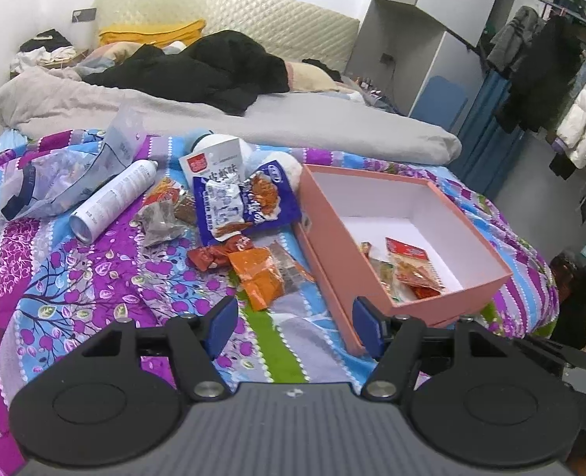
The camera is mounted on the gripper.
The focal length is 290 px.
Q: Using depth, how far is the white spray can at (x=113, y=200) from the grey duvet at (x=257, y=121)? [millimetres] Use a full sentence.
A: The distance from the white spray can at (x=113, y=200) to the grey duvet at (x=257, y=121) is 453 millimeters.
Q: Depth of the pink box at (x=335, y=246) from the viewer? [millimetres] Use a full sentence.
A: The picture puts the pink box at (x=335, y=246) at a depth of 411 millimeters.
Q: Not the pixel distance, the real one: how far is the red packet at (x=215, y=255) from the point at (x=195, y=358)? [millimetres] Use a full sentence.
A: A straight line from the red packet at (x=215, y=255) to the point at (x=195, y=358) would be 361 millimeters long.
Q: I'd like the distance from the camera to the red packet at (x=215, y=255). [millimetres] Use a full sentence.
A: The red packet at (x=215, y=255) has a depth from the camera of 423 millimeters.
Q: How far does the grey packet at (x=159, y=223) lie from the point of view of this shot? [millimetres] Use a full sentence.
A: The distance between the lens and the grey packet at (x=159, y=223) is 417 millimeters.
